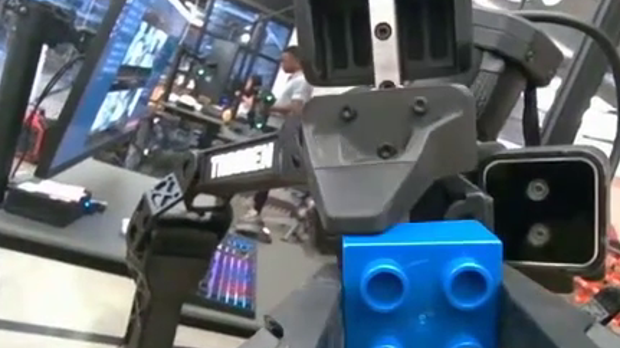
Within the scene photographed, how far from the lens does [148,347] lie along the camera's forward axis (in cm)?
49.9

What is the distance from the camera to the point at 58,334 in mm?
2161

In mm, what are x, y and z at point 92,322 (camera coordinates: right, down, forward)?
(-1044, 724, 2323)

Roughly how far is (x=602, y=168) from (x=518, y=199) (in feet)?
0.109

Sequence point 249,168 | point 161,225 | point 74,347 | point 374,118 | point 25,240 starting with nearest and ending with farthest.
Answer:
point 374,118 < point 249,168 < point 161,225 < point 25,240 < point 74,347

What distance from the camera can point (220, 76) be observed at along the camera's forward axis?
4.111 meters

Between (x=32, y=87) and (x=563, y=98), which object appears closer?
(x=563, y=98)

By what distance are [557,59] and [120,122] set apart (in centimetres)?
111.5

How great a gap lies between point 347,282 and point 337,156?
0.061 meters

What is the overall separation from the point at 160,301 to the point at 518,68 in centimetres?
41.3

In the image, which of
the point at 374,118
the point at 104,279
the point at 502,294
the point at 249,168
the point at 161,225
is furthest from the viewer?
the point at 104,279

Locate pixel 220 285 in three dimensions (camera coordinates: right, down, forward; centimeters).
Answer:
(-20.0, 25.5, 107.3)

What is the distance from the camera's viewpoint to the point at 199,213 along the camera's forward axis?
0.489m

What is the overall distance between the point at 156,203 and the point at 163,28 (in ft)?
2.684

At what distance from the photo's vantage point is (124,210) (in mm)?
1149

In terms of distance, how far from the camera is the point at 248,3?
15.063ft

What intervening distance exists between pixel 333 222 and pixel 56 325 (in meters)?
2.508

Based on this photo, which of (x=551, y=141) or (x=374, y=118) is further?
(x=551, y=141)

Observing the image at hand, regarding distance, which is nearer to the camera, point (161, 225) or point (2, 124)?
point (161, 225)

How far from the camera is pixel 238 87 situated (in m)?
4.218

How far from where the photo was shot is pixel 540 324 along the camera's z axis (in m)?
0.068

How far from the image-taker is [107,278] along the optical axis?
2.739m

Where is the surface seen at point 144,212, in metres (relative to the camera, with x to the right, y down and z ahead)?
(-0.160, 0.038, 0.474)
